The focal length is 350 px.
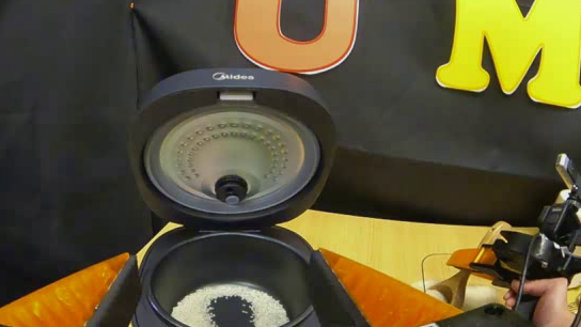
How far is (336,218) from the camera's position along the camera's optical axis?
76.5cm

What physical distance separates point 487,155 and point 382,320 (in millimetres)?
663

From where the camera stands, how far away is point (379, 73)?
0.637m

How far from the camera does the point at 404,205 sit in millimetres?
752

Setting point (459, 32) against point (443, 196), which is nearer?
point (459, 32)

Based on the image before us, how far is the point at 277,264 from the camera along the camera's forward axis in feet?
1.451

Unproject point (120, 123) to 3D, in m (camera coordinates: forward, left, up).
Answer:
(0.811, 0.451, 0.113)

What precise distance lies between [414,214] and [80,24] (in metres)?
0.959

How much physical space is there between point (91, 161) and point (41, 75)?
0.294 meters

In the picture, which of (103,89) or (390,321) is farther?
(103,89)

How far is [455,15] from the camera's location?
53.7 cm

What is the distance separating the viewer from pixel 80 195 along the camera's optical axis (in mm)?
789

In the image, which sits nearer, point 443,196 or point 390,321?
point 390,321

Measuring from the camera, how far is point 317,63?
67.0 centimetres

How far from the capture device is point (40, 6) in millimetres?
537

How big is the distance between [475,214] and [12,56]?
3.789ft

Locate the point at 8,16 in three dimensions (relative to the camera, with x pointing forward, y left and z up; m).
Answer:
(0.487, 0.620, 0.357)

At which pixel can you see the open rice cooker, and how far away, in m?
(229, 264), 0.460 m
